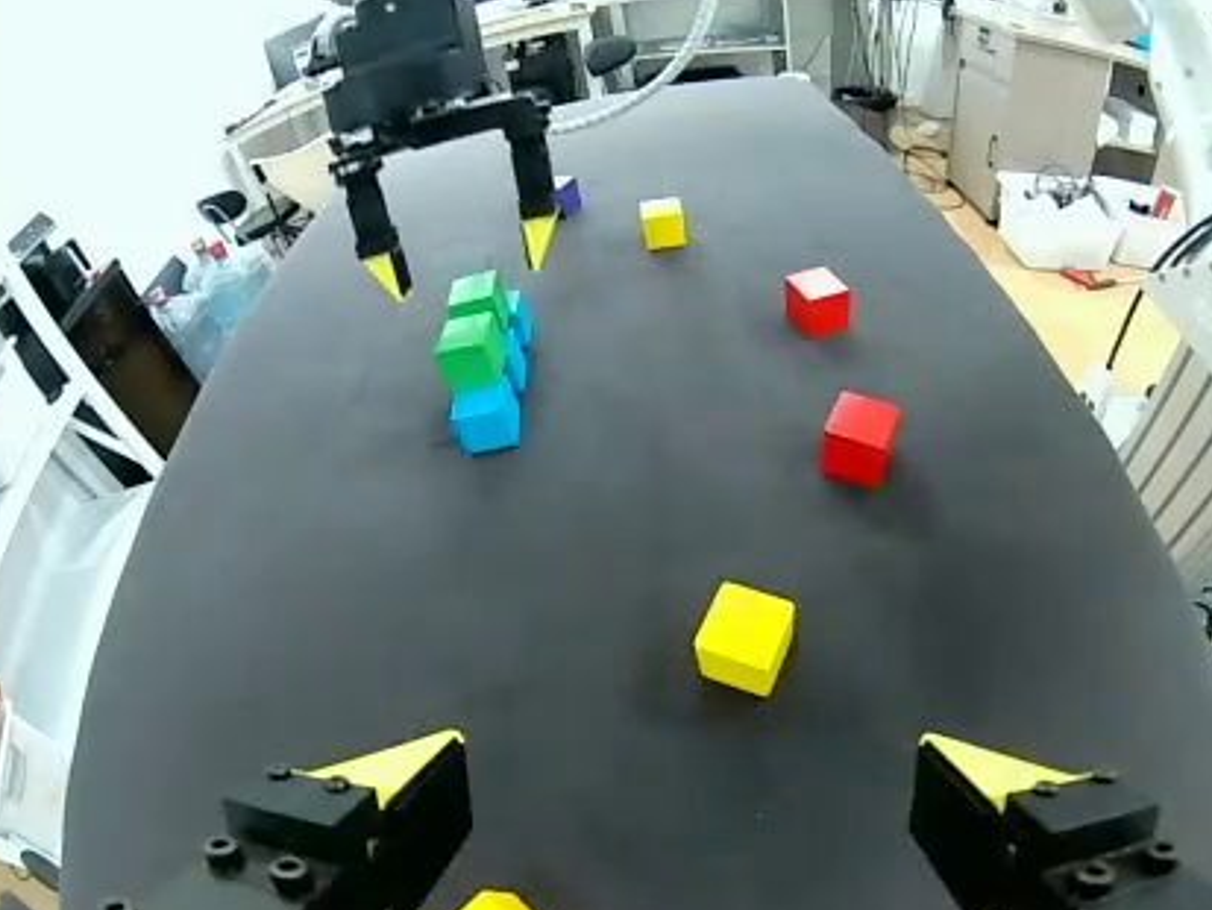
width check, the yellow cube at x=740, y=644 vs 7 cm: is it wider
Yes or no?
no

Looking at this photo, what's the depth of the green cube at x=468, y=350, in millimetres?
305 mm

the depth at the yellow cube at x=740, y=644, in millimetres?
227 mm

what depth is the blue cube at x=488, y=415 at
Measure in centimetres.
32 cm

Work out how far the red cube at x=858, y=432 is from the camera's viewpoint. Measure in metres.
0.28 m

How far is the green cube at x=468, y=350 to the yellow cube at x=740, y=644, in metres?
0.21 m

